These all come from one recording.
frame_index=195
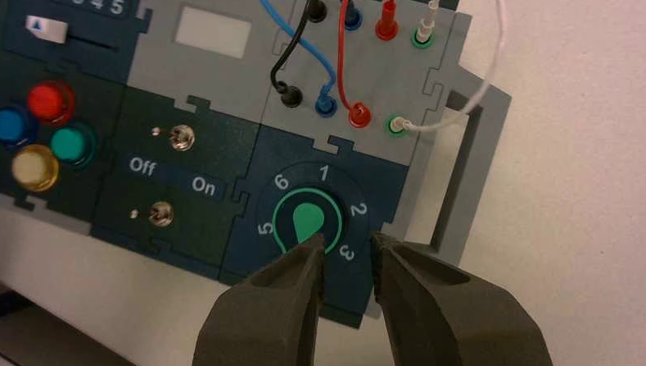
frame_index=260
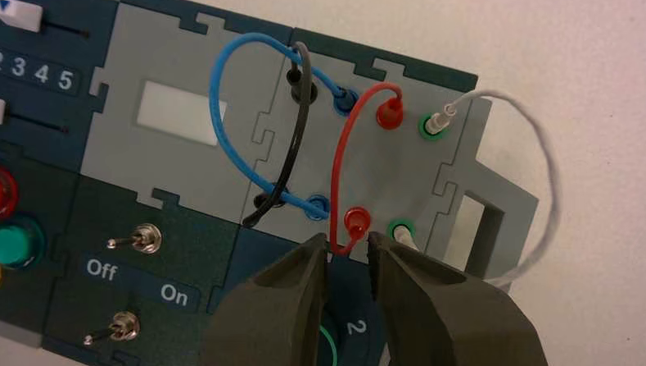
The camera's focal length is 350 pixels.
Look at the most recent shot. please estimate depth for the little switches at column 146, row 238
approximately 193mm

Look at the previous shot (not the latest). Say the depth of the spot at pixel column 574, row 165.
approximately 286mm

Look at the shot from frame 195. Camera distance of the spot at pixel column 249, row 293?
approximately 84mm

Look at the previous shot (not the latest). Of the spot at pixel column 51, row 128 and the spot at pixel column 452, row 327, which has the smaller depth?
the spot at pixel column 452, row 327

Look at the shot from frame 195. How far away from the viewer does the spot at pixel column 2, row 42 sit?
approximately 251mm

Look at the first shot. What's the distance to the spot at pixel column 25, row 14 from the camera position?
approximately 248mm

